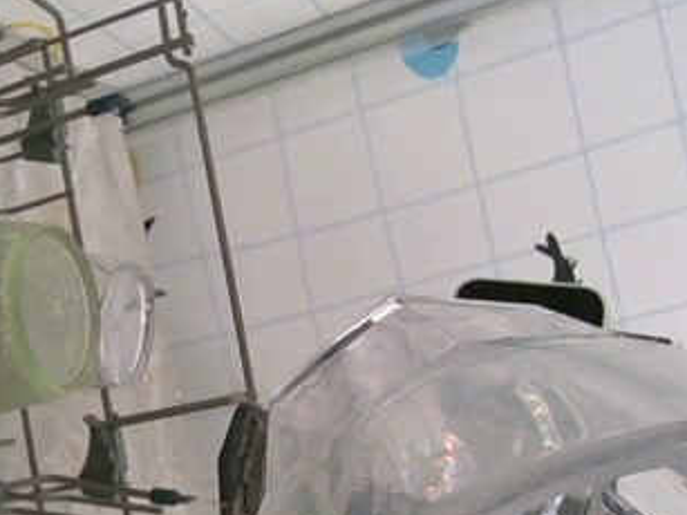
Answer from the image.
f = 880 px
<question>From the camera, how far is point [569, 83] in cm?</question>
<answer>77.4</answer>
<question>In this picture, how far from the camera is point [146, 122] in cm?</question>
<answer>83.0</answer>
<question>depth of point [95, 178]
Measure in cm.</question>
<answer>69.1</answer>
<question>In this image, is point [551, 54] over 200 cm away from the camera? (yes/no)</question>
<answer>no</answer>
